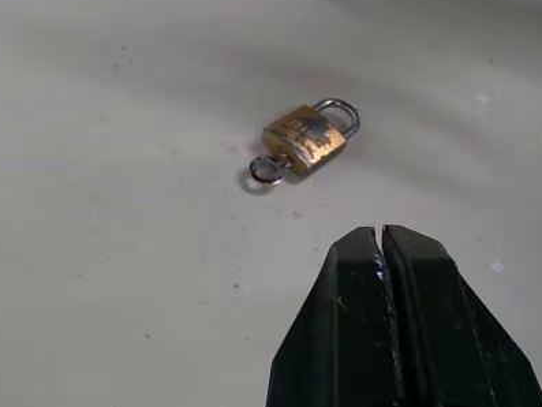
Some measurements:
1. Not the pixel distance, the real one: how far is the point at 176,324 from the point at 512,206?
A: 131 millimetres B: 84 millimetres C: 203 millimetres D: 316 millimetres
A
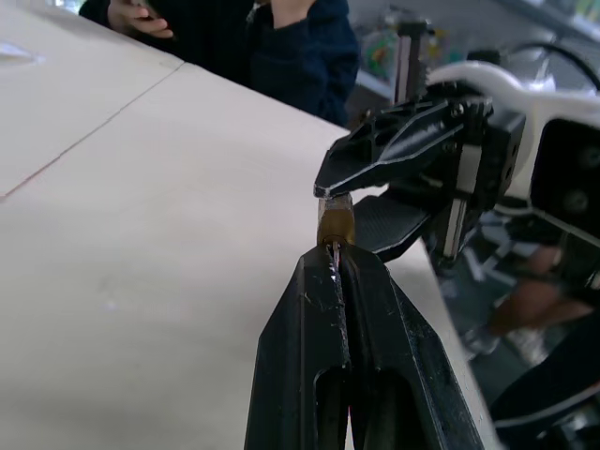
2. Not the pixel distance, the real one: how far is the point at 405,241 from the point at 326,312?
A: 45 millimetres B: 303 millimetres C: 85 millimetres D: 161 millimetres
C
